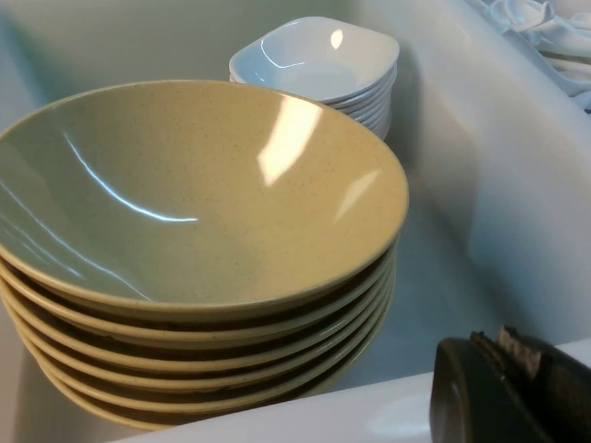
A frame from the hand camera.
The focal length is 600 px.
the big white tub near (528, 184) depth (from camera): 373 millimeters.
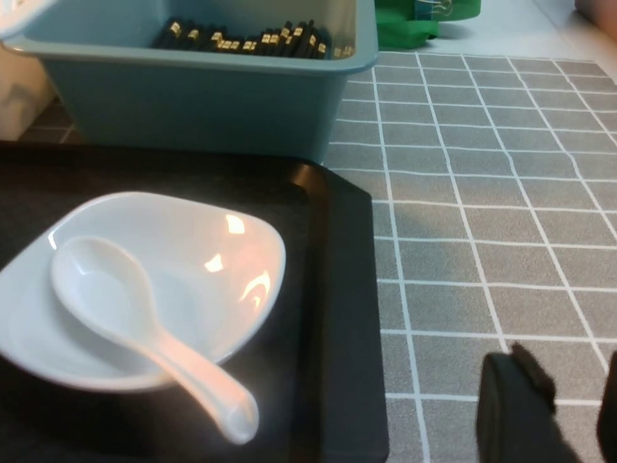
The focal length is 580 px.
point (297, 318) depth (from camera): 306 millimeters.
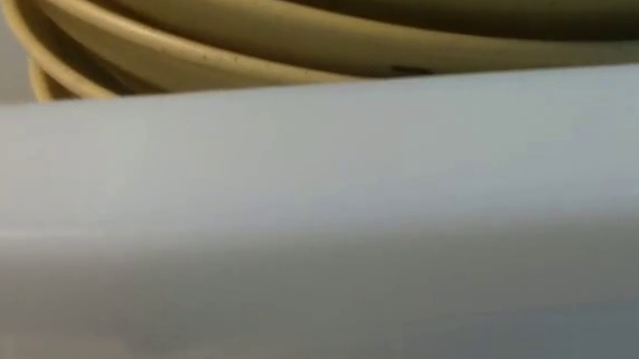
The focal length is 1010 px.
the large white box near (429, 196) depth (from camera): 113 millimeters.
